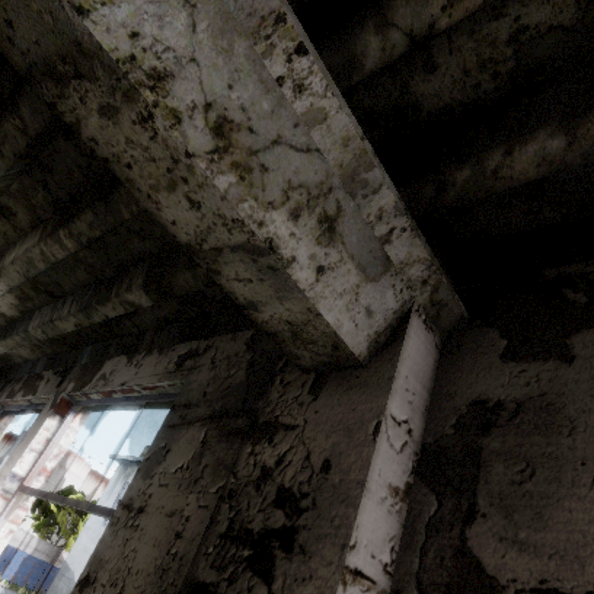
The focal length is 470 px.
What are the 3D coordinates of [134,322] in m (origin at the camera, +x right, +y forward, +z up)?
(-1.25, 3.43, -0.20)

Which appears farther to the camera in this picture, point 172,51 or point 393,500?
point 393,500

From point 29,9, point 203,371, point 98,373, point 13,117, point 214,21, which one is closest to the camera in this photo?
point 29,9

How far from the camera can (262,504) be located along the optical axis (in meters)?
1.40

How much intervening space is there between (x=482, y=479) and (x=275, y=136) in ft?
3.64

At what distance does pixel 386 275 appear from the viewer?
1.58 metres

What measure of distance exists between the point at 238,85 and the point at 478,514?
129cm

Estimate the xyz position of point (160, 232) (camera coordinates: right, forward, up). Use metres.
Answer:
(-0.76, 2.55, 0.35)

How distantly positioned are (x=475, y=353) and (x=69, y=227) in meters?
2.13

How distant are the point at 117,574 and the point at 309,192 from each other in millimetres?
1790

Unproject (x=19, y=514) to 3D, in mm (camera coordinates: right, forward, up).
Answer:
(-2173, 3276, -1705)

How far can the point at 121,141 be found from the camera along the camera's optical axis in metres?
1.18

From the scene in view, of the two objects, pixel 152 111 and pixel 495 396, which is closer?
pixel 152 111

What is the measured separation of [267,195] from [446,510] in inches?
40.0

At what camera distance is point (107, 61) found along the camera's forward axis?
1.03 m

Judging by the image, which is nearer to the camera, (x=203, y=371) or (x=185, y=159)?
(x=185, y=159)

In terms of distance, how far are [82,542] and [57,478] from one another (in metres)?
59.1

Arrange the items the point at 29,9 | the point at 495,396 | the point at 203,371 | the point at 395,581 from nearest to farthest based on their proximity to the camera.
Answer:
the point at 29,9, the point at 395,581, the point at 495,396, the point at 203,371

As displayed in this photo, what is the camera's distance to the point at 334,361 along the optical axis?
161 cm

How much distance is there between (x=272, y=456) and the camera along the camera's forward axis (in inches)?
59.8

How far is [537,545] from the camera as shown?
1156 mm

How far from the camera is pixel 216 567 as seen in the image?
1.32 meters

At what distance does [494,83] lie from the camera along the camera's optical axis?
156 centimetres
